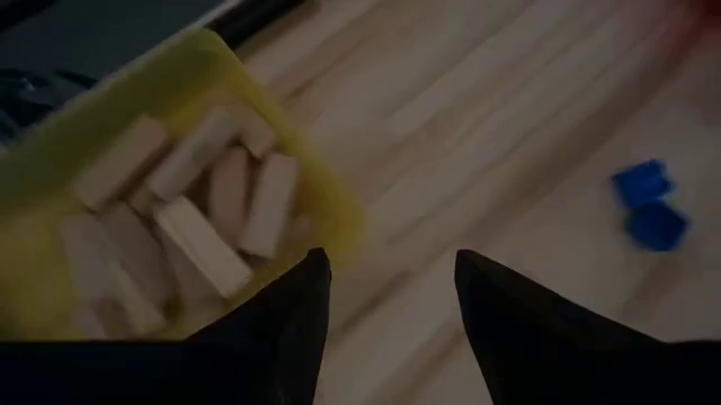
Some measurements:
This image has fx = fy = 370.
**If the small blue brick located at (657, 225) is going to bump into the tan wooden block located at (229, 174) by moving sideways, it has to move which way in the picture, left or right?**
left

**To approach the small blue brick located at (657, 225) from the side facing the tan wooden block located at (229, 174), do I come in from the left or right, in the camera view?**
left

